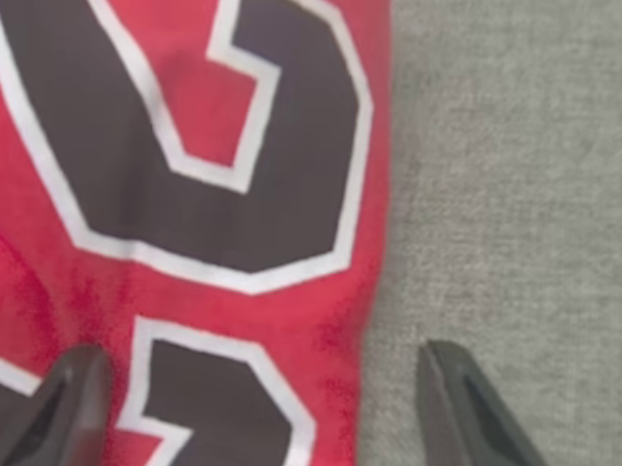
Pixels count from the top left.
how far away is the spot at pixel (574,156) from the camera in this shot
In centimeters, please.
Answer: 13.2 cm
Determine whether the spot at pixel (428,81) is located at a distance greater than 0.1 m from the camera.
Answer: Yes
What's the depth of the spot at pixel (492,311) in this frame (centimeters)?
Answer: 11.5 cm
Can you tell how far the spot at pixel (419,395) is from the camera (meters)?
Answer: 0.105 m
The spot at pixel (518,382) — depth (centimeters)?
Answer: 10.6 cm
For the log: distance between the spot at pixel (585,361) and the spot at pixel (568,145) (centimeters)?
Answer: 4.2 cm
